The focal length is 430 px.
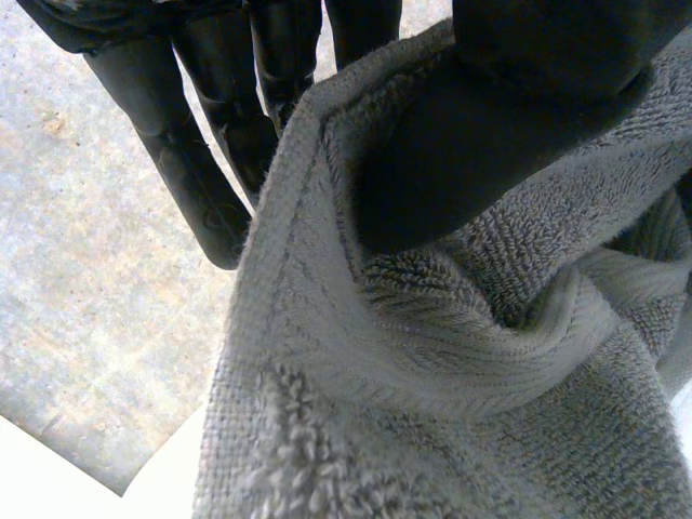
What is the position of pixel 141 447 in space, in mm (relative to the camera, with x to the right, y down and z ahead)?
(-300, 268, 613)

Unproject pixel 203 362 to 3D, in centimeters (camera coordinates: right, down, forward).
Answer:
(-21.4, 14.9, 63.2)

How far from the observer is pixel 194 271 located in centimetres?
61.9

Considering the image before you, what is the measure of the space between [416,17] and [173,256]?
1.779 ft

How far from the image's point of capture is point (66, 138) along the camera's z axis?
0.559 meters

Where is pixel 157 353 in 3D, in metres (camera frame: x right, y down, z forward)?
(-0.275, 0.130, 0.612)

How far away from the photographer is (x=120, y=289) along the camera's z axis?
0.591 m

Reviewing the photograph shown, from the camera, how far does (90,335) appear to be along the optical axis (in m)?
0.584

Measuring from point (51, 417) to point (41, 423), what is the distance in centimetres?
1.3

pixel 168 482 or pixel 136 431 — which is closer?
pixel 168 482

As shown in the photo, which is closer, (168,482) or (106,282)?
(168,482)

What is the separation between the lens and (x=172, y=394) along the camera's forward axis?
0.622 metres

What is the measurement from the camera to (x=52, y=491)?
51.9cm

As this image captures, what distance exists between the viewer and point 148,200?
59.4 centimetres

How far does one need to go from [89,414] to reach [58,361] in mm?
86

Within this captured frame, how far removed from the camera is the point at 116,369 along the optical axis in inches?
23.50

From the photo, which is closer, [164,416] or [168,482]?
[168,482]

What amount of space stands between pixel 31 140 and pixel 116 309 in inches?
9.68

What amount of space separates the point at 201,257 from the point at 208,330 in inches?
4.26

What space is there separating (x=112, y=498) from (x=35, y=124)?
1.681ft

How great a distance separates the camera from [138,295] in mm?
599
